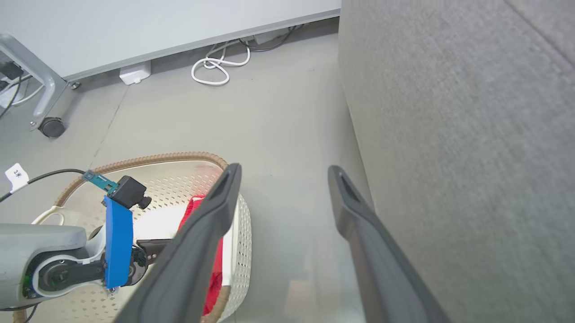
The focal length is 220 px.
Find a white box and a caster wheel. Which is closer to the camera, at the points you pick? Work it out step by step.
White box: pixel (135, 74), depth ≈ 68.5 cm
Caster wheel: pixel (51, 126), depth ≈ 61.1 cm
Comparison: 61.1 < 68.5
Closer: caster wheel
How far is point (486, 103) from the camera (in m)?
0.099
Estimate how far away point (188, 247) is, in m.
0.064
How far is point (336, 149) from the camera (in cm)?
45.4
